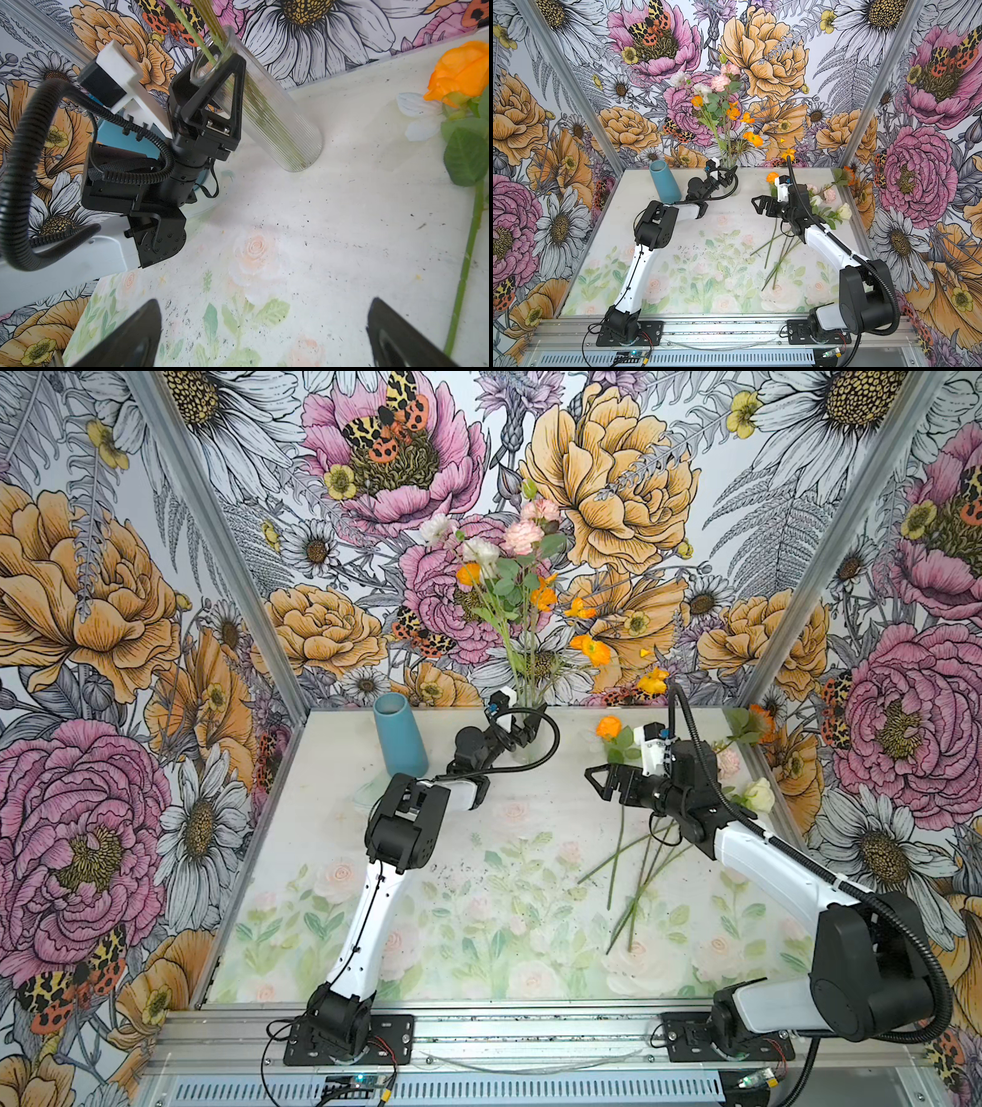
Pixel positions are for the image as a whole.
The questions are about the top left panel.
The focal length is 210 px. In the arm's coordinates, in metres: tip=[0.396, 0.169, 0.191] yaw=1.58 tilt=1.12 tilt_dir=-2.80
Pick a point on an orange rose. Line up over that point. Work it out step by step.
Orange rose: at (465, 71)
Going straight down, the gripper lands at: (362, 319)
Error right in the image: about 0.164 m
Error up in the image: about 0.212 m
Image right, in the arm's axes = (cos(yaw), sin(yaw)) = (cos(1.58), sin(1.58)) = (-0.009, 1.000)
Image up, in the arm's axes = (-sin(yaw), cos(yaw)) = (-1.000, -0.009)
Move = error right * image right + error up * image up = 0.164 * (-0.009, 1.000) + 0.212 * (-1.000, -0.009) = (-0.213, 0.162) m
Target = tip + move = (0.396, 0.169) + (-0.213, 0.162) = (0.183, 0.331) m
Length of the move = sqrt((-0.213)^2 + 0.162^2) = 0.268 m
Lined up already (within 0.02 m)? 0.268 >= 0.02, so no
